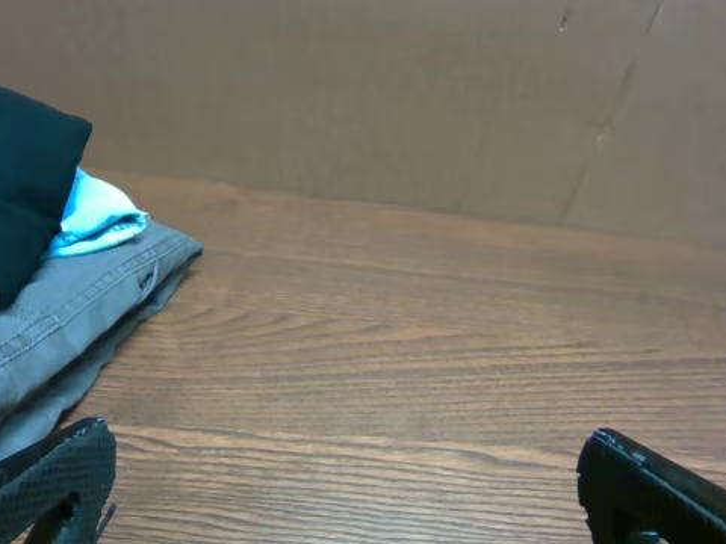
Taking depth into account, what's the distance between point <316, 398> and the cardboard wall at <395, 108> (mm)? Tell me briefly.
~365 mm

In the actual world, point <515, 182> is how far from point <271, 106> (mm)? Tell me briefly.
I'd say 314 mm.

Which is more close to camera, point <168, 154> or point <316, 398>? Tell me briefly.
Point <316, 398> is closest.

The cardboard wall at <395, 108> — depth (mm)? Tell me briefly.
It's roughly 563 mm from the lens.

